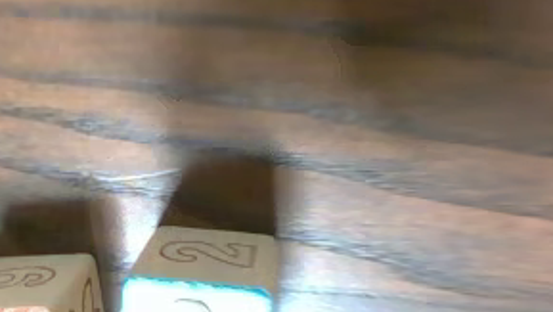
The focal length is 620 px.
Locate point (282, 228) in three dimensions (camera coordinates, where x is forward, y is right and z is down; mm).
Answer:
(147, 1, 17)

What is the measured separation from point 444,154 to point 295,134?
3.2cm

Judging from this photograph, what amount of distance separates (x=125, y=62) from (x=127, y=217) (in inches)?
1.46

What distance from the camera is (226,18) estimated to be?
0.448 feet

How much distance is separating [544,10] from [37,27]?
10.8 cm

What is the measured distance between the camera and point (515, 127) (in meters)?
0.141

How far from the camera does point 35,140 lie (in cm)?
14.3

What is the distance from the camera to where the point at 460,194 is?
0.473 feet

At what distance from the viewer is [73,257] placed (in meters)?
0.146

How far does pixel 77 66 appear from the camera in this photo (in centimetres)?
13.9

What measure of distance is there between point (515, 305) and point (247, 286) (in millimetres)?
67

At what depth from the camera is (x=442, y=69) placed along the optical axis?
0.454 ft

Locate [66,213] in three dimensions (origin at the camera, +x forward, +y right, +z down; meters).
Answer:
(0.147, -0.052, 0.014)

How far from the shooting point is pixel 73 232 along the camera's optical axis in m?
0.148

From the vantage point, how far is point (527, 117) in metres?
0.140

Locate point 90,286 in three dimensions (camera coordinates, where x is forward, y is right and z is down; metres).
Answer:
(0.145, -0.045, 0.032)

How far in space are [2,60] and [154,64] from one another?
3.7cm
